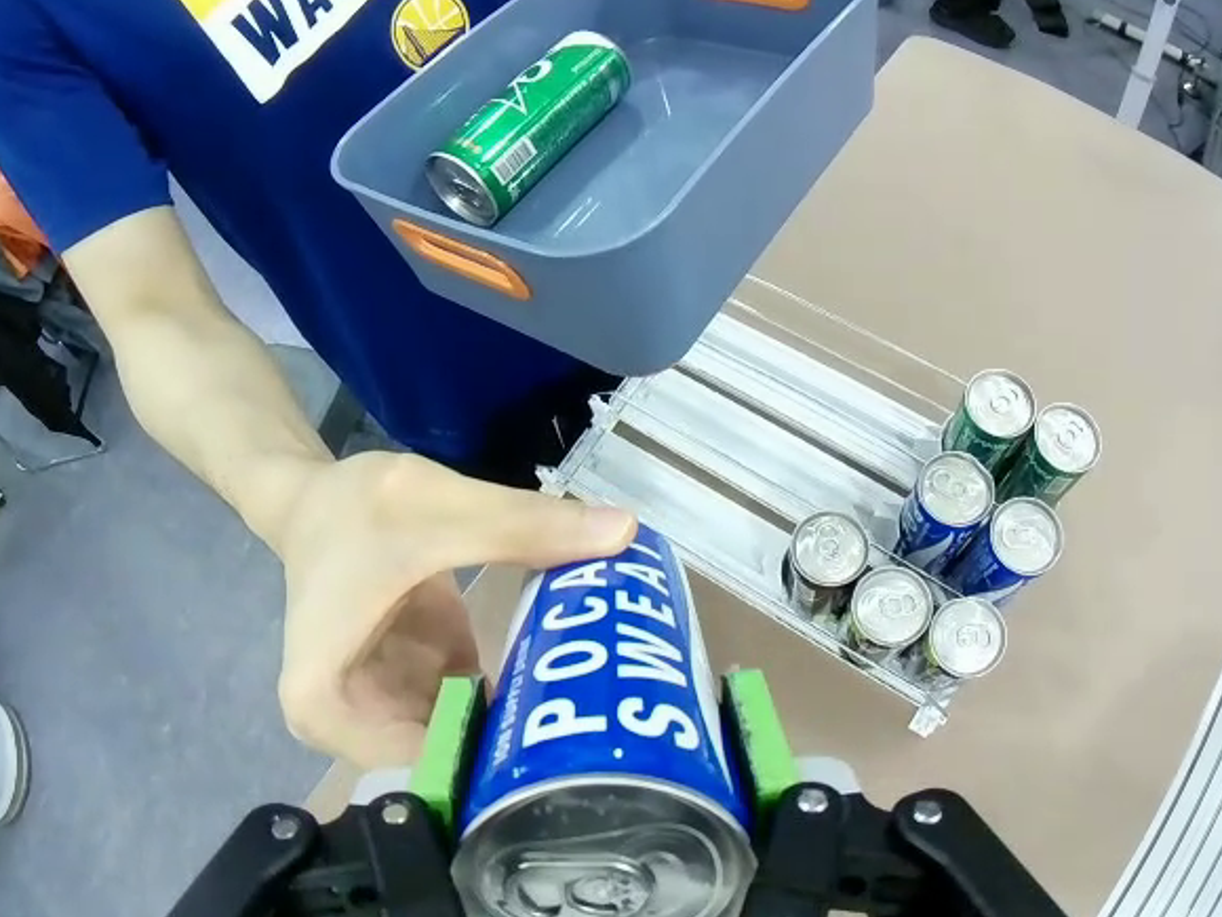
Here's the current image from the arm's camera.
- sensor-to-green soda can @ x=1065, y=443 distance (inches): 17.5
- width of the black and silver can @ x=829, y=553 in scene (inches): 2.1
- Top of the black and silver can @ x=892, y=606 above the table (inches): 4.9
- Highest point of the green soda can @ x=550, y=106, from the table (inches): 13.4
